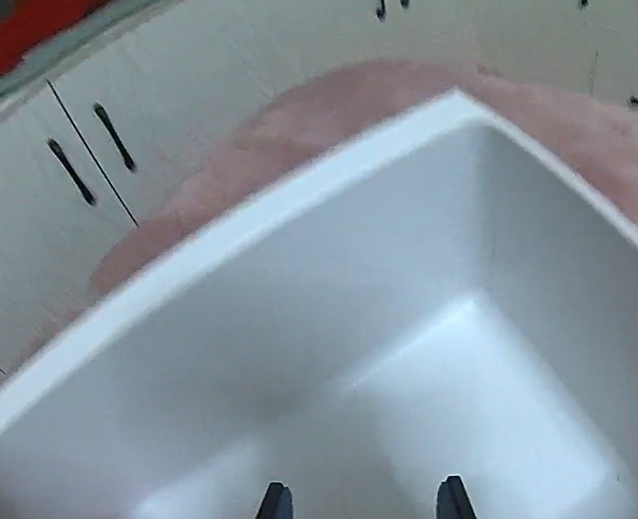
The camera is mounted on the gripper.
### What's the camera's distance to the point at x=332, y=169?
139 millimetres.

### What is the depth value of the point at x=59, y=197?
679 millimetres.

### Tell me the distance between the point at x=332, y=169 and the point at x=311, y=402.
107 millimetres.

### Distance of the point at x=509, y=442 from the lens?
169 millimetres.

